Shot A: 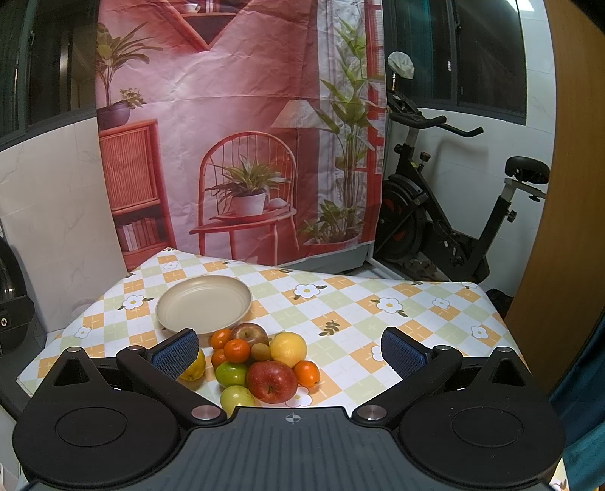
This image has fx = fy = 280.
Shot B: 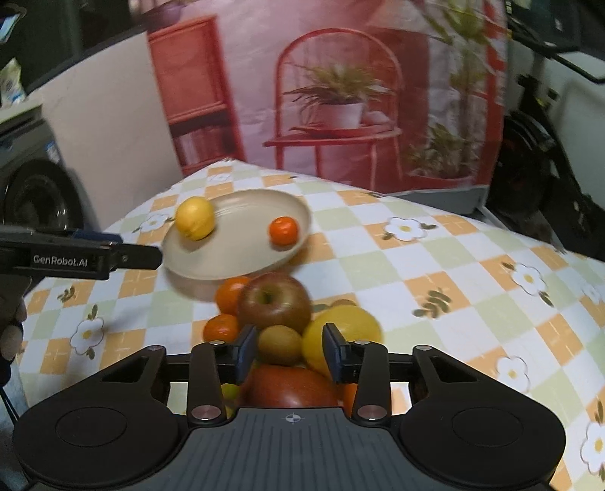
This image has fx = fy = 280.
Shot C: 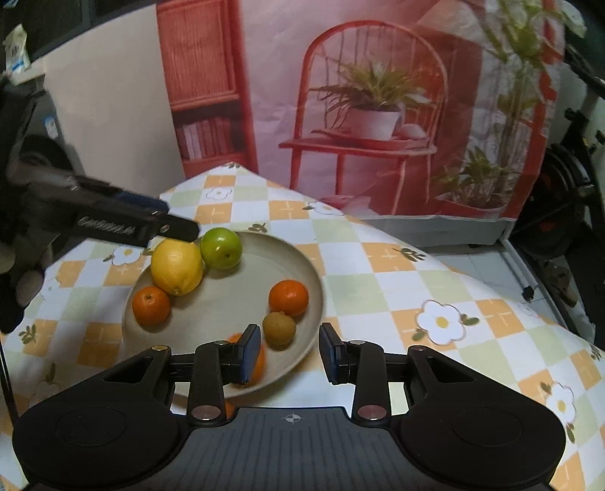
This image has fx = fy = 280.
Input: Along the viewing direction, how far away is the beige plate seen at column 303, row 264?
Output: 28.7 cm.
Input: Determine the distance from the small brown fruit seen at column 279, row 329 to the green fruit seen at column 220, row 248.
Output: 10.9 cm.
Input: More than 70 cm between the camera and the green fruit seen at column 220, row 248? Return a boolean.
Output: False
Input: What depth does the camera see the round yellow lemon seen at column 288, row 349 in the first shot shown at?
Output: 39.9 cm.
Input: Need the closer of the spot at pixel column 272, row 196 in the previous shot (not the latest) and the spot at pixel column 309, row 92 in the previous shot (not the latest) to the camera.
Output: The spot at pixel column 272, row 196 in the previous shot (not the latest).
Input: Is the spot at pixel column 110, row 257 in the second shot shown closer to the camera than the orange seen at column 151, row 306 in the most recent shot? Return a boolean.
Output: True
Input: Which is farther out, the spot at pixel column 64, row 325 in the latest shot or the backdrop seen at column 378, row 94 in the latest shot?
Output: The backdrop seen at column 378, row 94 in the latest shot.
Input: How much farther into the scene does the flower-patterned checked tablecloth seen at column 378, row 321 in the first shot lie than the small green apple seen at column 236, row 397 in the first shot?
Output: 19.0 cm.
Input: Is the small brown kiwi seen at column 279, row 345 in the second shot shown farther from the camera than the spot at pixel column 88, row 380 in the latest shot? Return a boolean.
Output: True
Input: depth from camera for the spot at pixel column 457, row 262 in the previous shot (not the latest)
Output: 29.2 cm.
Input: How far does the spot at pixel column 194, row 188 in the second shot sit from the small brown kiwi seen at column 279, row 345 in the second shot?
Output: 44.4 cm.
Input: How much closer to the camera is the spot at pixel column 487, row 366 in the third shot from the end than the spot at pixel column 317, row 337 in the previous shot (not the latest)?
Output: 12.1 cm.
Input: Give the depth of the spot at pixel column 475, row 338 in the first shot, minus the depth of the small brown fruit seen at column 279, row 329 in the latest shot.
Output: 21.6 cm.
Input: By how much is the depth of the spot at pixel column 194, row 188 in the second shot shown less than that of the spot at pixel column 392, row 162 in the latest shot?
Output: 21.8 cm.
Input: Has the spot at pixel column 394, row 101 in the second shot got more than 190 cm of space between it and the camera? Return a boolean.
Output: False
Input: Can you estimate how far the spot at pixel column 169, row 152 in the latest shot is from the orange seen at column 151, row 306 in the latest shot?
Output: 93.1 cm.
